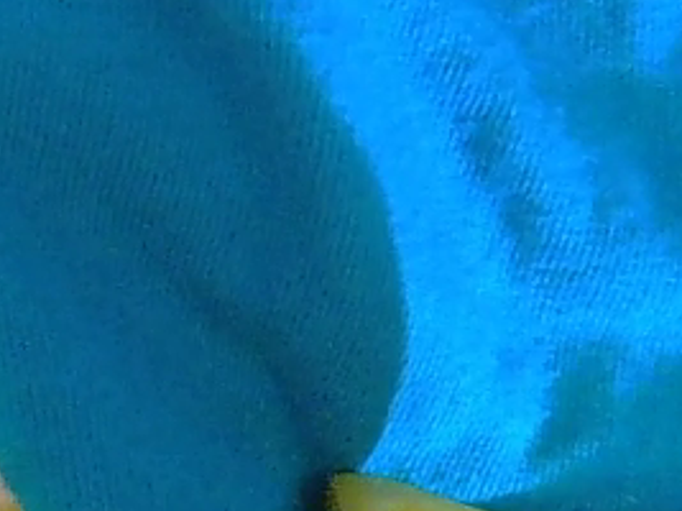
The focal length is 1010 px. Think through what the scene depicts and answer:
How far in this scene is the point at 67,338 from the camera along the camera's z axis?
6.9 cm

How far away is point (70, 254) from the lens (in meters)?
0.07

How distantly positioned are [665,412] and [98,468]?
0.05 meters

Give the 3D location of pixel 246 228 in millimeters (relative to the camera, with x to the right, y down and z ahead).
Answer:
(-7, -2, 78)

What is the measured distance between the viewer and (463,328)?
0.279 feet

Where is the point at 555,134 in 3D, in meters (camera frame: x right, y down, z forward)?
(0.017, -0.010, 0.084)

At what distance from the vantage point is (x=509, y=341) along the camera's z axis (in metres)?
0.09

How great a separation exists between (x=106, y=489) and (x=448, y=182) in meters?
0.04

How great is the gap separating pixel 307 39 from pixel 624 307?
0.04 metres

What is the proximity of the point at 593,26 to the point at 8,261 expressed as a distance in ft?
0.16

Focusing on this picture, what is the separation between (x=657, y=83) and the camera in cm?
8.4

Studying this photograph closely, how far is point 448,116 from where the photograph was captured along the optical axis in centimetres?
8.2

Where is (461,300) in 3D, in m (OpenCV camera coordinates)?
(0.009, 0.003, 0.085)

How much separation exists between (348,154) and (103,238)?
0.02 meters

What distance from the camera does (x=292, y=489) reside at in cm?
8.2

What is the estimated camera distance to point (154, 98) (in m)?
0.07

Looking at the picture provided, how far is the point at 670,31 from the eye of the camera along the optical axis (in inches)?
3.30

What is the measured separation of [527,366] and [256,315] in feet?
0.08
